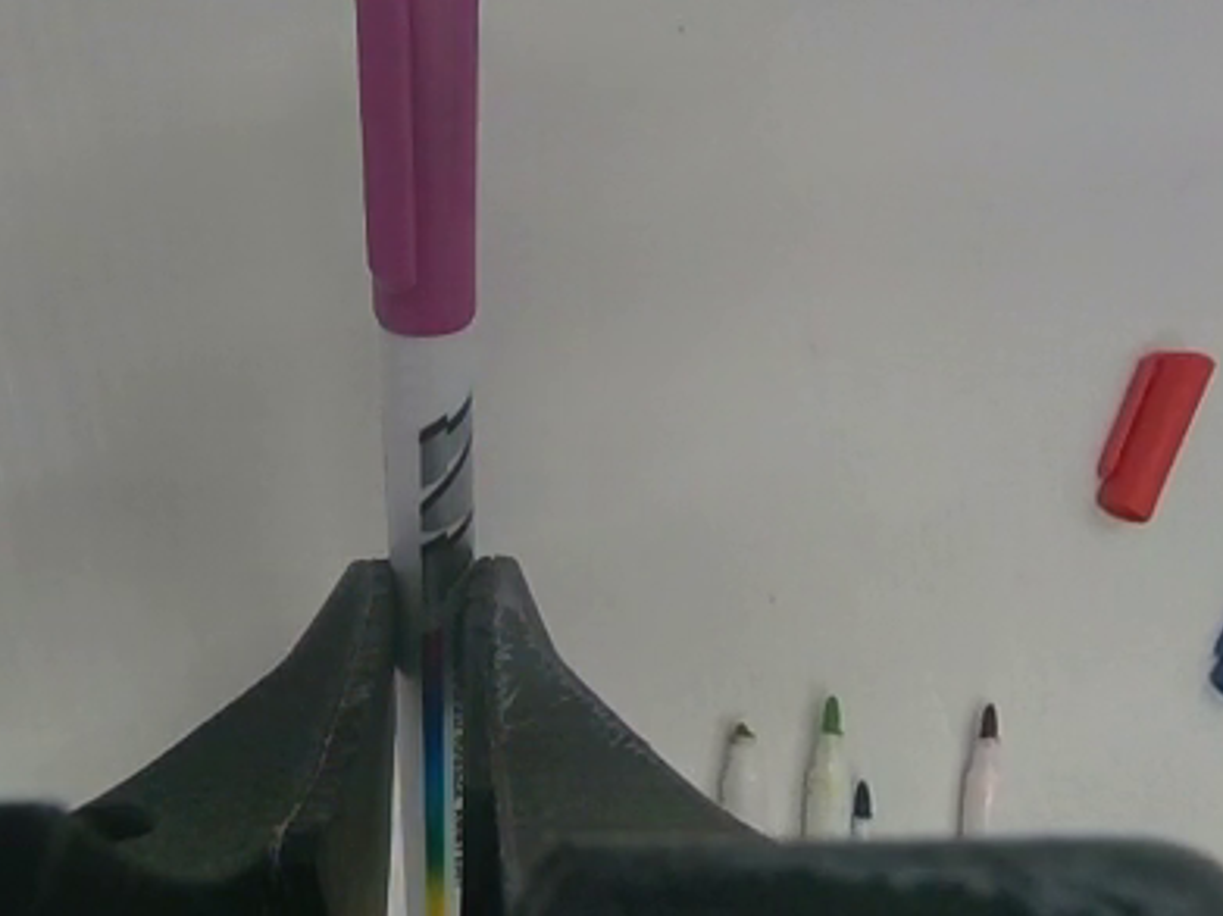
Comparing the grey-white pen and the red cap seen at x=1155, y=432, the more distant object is the red cap.
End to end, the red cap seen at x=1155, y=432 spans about 4.2cm.
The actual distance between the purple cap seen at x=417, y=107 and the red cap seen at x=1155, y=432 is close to 22.0cm.
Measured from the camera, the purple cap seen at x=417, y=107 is 11.5cm away.
